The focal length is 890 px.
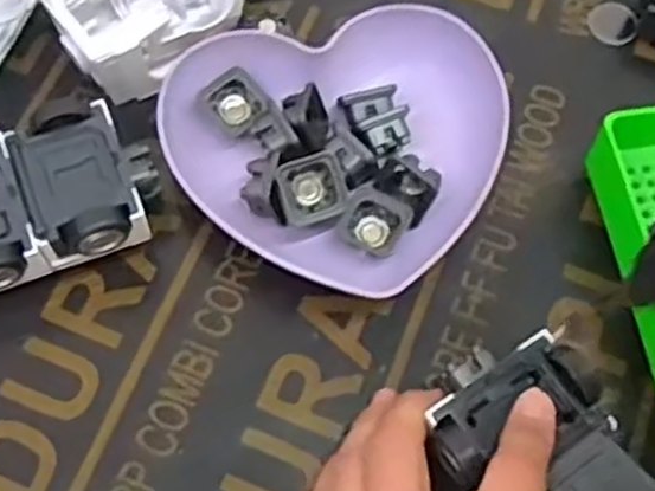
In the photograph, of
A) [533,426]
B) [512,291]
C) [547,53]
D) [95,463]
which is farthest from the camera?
[547,53]

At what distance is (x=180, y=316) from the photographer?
0.37 metres

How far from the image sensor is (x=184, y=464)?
344 millimetres

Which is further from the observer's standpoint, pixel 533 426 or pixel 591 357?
pixel 591 357

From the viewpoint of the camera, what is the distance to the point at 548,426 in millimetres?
311

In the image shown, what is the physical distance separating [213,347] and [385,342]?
2.79 inches

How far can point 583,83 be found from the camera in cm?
42.5

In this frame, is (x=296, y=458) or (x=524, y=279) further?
(x=524, y=279)

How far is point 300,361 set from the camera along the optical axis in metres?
0.36

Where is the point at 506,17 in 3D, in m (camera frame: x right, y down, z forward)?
(0.087, -0.111, 0.440)

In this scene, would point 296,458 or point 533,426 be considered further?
point 296,458

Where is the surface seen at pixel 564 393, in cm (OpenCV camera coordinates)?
(8.5, 5.3, 32.2)

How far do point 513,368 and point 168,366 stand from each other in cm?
13.8

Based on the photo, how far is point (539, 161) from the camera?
0.41 m

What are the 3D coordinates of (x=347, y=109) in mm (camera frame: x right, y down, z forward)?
(9, -59, 389)

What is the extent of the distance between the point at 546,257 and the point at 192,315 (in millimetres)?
153

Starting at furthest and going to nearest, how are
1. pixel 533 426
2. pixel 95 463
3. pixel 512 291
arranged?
1. pixel 512 291
2. pixel 95 463
3. pixel 533 426

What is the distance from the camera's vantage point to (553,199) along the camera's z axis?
1.300ft

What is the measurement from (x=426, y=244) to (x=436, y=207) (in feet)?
0.07

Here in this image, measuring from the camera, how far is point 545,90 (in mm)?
421

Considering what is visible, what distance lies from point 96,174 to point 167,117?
0.145 ft

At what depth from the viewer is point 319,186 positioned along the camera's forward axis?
37.5 cm

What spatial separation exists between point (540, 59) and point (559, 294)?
0.12 m
